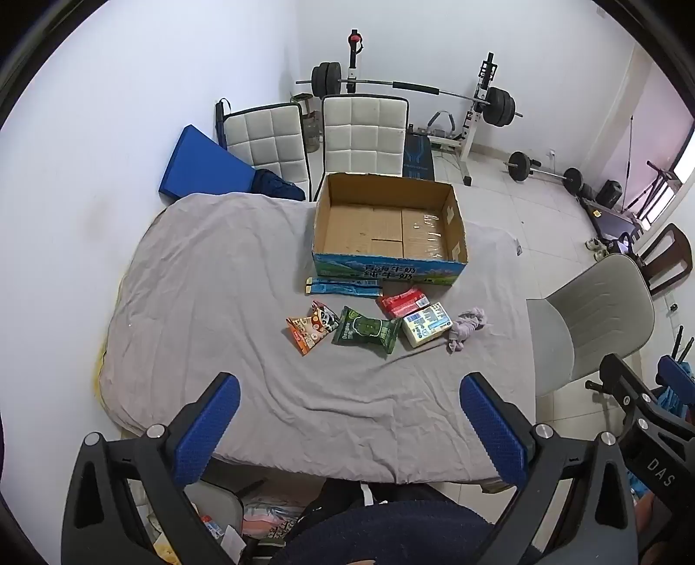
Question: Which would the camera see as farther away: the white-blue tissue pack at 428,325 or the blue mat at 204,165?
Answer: the blue mat

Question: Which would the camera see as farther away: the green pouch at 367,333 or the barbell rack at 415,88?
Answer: the barbell rack

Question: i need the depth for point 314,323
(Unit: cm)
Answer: 53.1 cm

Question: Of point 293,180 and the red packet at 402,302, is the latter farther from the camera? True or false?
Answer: false

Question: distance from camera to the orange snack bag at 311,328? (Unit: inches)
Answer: 20.8 in

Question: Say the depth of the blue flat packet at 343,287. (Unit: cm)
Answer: 59.7 cm

